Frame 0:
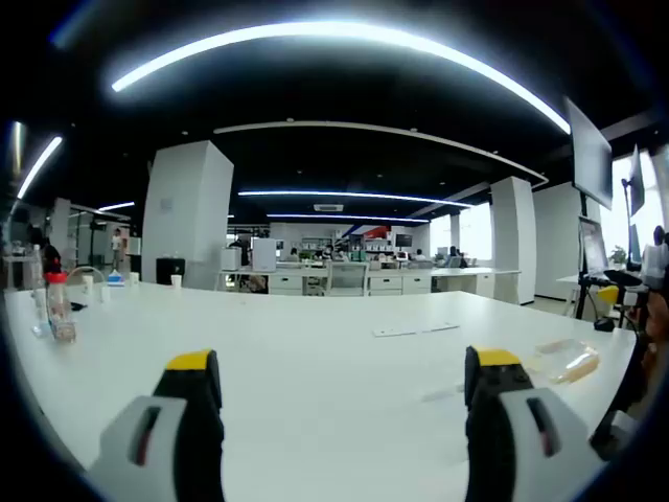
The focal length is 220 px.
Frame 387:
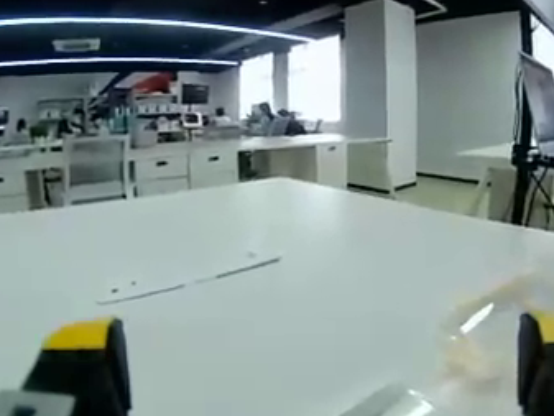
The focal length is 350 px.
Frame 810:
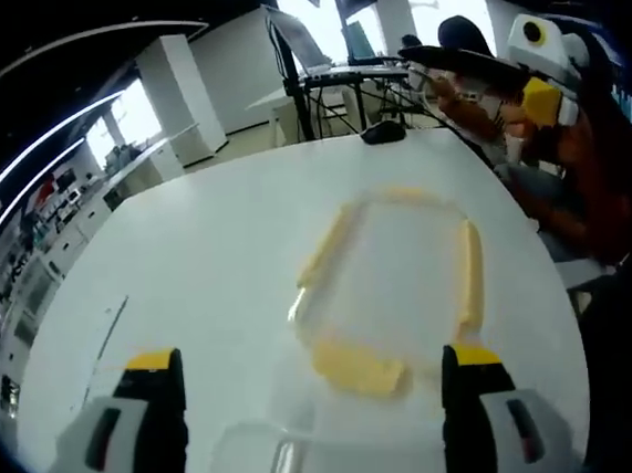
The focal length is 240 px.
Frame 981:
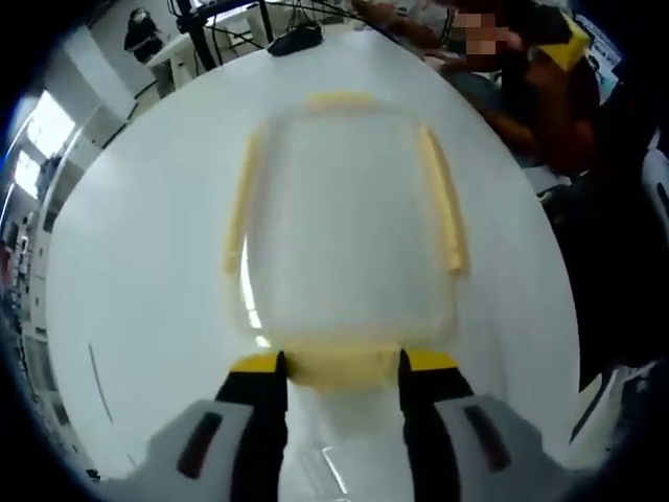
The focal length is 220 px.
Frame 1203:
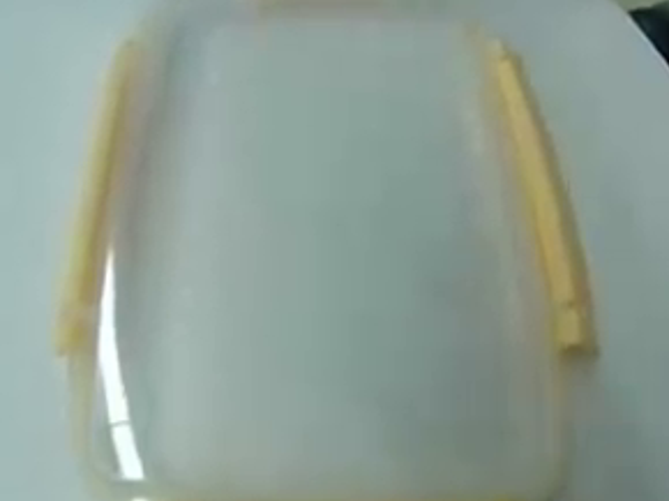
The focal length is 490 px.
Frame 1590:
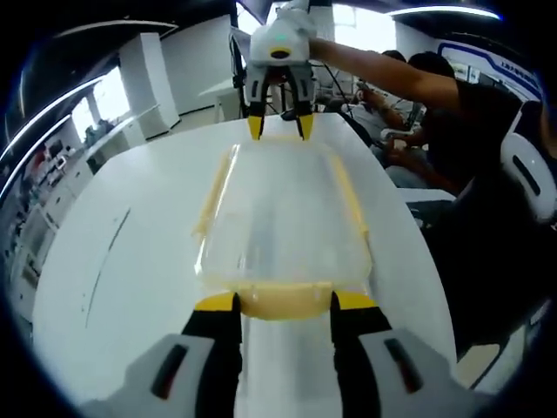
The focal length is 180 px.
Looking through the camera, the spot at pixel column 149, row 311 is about 0.6 feet away.
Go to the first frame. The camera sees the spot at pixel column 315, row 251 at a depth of 17.1 feet.
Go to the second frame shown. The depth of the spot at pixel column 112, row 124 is 16.8 feet.
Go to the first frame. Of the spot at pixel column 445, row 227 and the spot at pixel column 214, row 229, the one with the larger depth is the spot at pixel column 445, row 227.
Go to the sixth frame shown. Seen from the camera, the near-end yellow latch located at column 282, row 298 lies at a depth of 0.3 feet.
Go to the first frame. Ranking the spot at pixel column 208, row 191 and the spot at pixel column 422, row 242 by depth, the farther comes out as the spot at pixel column 422, row 242.
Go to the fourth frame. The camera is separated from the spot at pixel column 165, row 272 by 0.5 feet.
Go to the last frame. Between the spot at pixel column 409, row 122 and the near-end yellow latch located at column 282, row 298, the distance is 4.0 feet.
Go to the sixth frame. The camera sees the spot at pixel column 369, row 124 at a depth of 3.2 feet.
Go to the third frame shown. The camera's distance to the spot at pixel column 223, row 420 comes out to 0.4 feet.
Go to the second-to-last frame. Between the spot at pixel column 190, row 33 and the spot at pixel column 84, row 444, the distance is 0.5 feet.
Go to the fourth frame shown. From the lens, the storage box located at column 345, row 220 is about 0.5 feet away.
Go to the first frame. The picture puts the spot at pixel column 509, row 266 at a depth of 10.9 feet.
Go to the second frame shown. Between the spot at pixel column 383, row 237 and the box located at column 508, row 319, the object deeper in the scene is the spot at pixel column 383, row 237.
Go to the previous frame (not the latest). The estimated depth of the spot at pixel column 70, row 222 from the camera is 0.5 feet.
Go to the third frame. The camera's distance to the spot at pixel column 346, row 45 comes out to 3.4 feet.
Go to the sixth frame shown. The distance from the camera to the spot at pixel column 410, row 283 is 0.6 feet.
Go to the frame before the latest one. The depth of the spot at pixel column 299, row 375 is 0.4 feet.
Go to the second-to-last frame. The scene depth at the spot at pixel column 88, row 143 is 0.5 feet.
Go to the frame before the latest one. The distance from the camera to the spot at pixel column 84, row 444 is 0.4 feet.
